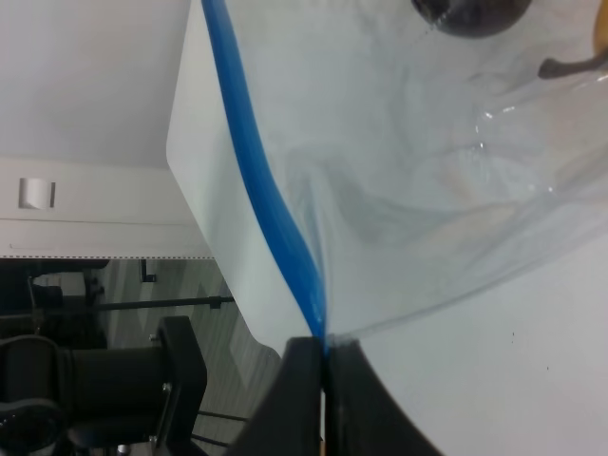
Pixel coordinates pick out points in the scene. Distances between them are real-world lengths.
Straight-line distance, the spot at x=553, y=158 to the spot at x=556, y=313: 7 cm.
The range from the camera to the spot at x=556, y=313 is 25 cm.
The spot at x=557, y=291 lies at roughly 25 cm from the camera.
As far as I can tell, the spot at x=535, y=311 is 26 cm from the camera.
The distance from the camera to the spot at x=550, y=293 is 25 cm.
